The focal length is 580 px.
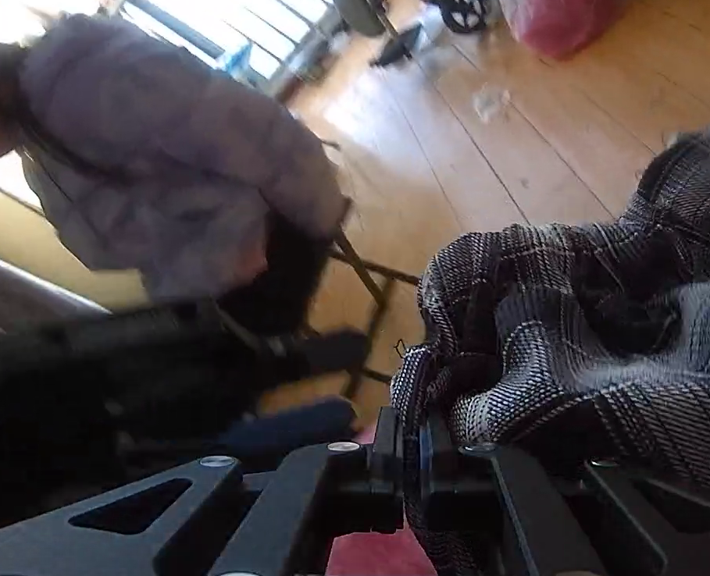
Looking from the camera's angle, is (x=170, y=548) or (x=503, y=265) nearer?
(x=170, y=548)

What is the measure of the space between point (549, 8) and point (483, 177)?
0.401 metres

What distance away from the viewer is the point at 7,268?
1.201 meters

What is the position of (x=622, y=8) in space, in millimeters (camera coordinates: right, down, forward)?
(566, -611, 1059)

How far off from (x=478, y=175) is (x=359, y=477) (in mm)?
1200

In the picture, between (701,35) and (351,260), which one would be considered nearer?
(701,35)

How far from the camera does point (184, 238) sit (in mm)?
797

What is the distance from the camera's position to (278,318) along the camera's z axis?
91.7 centimetres

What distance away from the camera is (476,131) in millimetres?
1315

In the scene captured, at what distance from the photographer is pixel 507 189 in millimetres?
1124

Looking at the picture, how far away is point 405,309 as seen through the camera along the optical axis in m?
1.223

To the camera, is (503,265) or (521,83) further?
(521,83)

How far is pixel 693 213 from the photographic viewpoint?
0.181 metres

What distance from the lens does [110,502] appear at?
75mm

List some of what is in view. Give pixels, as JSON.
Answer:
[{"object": "lilac jacket", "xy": [156, 165]}]

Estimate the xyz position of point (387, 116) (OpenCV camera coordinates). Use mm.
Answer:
(94, -537, 1772)

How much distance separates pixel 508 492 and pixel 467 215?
114.8 cm

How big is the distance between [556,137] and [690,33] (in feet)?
1.126
